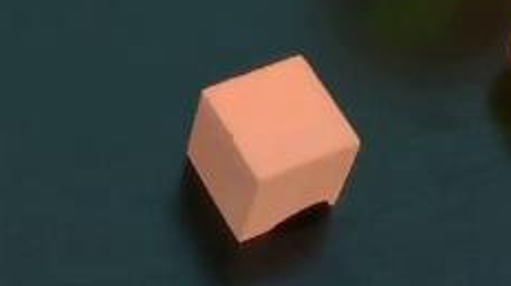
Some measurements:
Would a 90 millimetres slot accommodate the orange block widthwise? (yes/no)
yes
